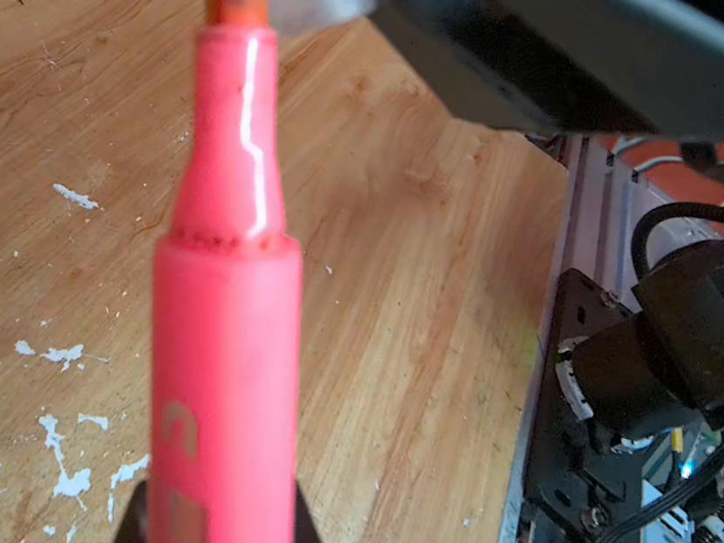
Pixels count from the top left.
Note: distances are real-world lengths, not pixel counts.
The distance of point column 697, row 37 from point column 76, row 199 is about 31.1 centimeters.
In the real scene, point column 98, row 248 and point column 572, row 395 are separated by 31.2 centimeters, point to point.
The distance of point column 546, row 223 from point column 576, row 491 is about 21.3 centimeters.
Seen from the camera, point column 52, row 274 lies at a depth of 28.5 centimeters.
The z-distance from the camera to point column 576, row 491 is 41.5 centimeters.
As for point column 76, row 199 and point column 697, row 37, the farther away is point column 76, row 199.
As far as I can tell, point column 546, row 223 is 55.4 centimeters from the camera.
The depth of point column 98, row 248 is 30.7 centimeters.
